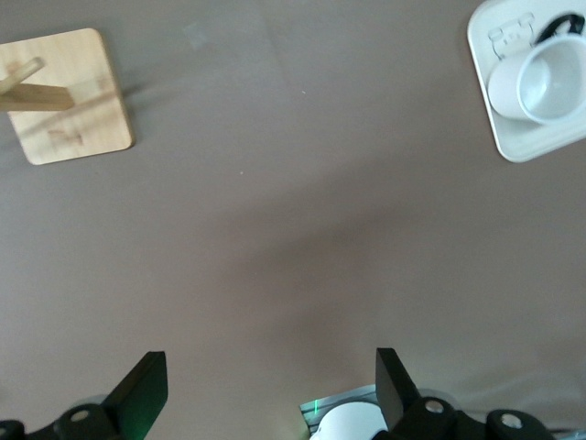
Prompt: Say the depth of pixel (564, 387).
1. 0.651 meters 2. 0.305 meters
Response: 1. 0.651 meters

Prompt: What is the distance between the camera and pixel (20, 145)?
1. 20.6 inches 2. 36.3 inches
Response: 1. 20.6 inches

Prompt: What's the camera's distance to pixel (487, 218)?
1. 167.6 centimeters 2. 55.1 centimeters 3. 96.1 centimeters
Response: 2. 55.1 centimeters

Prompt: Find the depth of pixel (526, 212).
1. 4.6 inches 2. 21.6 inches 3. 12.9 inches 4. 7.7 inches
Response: 2. 21.6 inches

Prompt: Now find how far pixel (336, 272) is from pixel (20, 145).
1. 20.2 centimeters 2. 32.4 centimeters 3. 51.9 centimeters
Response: 3. 51.9 centimeters

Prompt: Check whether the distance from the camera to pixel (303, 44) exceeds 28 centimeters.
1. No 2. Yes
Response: 2. Yes

